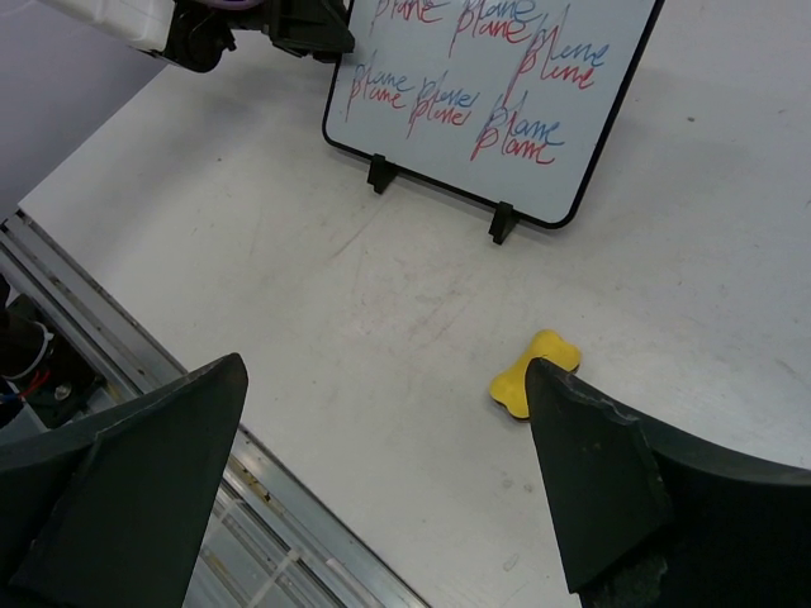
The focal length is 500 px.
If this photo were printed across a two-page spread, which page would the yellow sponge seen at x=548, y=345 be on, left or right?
right
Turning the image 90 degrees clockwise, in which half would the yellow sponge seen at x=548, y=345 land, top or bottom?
bottom
